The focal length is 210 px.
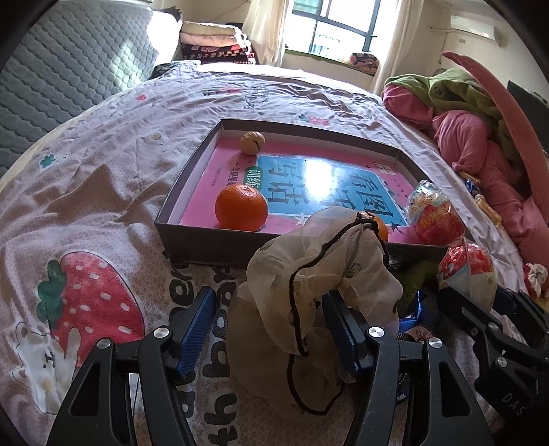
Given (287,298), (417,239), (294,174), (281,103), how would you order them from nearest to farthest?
(287,298), (417,239), (294,174), (281,103)

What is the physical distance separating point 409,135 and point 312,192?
508 millimetres

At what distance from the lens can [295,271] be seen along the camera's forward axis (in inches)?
3.15

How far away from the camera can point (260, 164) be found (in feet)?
0.794

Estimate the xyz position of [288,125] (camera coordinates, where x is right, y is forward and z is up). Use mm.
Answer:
(26, 283, 163)

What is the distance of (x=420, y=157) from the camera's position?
389 millimetres

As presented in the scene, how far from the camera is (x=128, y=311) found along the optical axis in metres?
0.101

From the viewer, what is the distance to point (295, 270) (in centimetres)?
8.0

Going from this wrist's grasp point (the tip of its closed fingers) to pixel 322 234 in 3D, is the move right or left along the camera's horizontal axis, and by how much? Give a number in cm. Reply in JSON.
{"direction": "right", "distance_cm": 2.2}

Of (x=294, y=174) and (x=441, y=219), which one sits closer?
(x=441, y=219)

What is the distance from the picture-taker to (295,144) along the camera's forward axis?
0.290 m

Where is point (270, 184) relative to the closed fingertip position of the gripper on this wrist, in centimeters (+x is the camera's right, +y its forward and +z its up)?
(0.0, 8.3, 8.7)

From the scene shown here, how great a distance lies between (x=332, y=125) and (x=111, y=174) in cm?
41.9

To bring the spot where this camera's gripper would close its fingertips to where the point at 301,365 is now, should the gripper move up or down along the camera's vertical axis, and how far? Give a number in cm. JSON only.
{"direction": "down", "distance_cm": 3.0}

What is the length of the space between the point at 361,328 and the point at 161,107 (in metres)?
0.488

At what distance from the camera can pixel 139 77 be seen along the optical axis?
0.684 metres

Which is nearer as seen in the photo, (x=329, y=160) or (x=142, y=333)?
(x=142, y=333)

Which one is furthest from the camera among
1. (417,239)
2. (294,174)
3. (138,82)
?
(138,82)

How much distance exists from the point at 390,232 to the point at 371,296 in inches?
4.98

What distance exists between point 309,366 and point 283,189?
0.164 m

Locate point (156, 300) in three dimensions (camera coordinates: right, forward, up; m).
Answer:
(-0.070, 0.111, -0.040)

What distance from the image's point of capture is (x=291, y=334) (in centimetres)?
8.0

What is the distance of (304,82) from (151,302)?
88.4 cm

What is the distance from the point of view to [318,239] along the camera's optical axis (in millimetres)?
87

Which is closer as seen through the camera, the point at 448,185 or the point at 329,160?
the point at 329,160

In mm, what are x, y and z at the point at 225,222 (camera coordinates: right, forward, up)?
(-31, 144, 9)

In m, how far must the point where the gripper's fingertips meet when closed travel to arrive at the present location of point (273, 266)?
0.051
